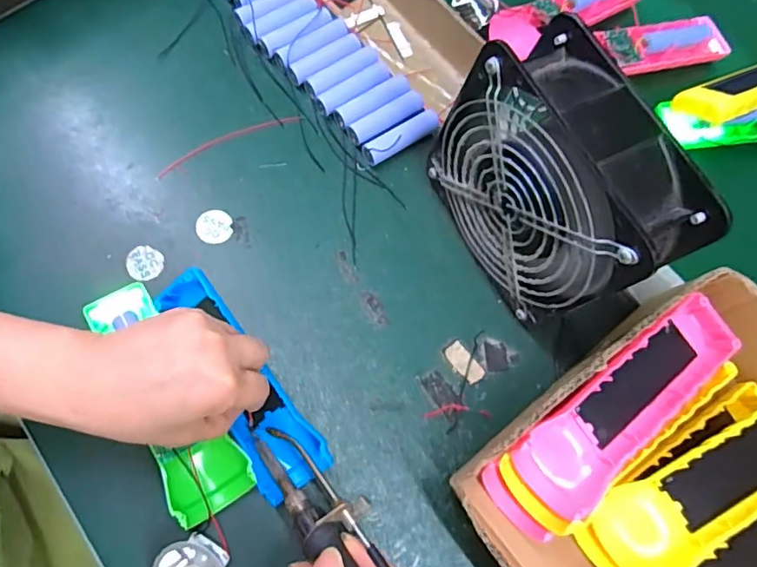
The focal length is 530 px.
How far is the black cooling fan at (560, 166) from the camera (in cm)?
33.8
